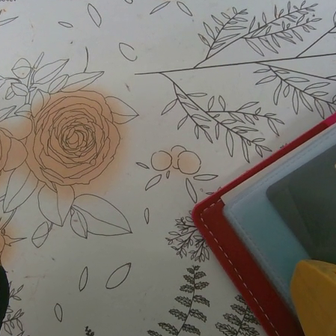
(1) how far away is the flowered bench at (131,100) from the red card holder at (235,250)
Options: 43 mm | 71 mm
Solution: 71 mm
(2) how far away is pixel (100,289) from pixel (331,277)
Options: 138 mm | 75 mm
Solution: 75 mm
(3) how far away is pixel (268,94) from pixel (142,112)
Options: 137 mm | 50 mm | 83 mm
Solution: 50 mm
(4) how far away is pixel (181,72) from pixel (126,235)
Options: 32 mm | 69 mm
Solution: 69 mm
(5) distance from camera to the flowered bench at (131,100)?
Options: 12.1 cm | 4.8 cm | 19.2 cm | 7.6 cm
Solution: 12.1 cm
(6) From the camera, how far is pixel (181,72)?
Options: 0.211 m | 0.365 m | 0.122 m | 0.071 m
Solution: 0.122 m
